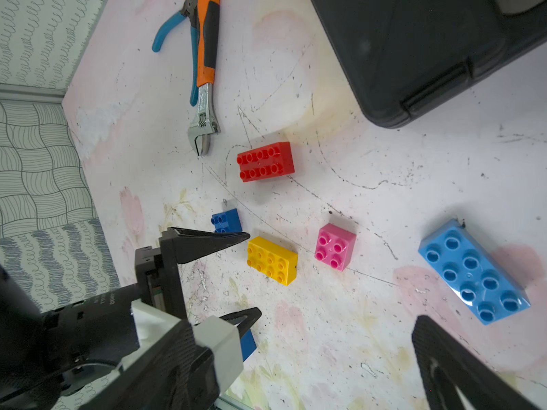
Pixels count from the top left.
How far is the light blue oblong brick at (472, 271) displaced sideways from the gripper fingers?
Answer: About 11.9 cm right, I think.
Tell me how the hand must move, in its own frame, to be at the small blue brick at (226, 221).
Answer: Shift 10.0 cm left, 7.1 cm down and 19.8 cm forward.
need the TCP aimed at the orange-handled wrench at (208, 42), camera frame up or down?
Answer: Up in the wrist-cam view.
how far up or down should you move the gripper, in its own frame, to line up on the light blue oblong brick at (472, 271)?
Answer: It's 2.5 cm down.
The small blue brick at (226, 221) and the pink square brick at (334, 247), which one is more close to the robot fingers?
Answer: Looks like the pink square brick.
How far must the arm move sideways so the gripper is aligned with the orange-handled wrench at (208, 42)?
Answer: Close to 11.0 cm left.
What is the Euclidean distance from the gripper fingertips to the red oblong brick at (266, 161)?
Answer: 18.0 cm from the fingertips.
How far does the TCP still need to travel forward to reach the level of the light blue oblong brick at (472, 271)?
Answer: Close to 6.1 cm.
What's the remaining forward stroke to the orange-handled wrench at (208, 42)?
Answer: 25.1 cm or so.
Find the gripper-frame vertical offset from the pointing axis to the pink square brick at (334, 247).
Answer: Move the gripper 4.5 cm down.
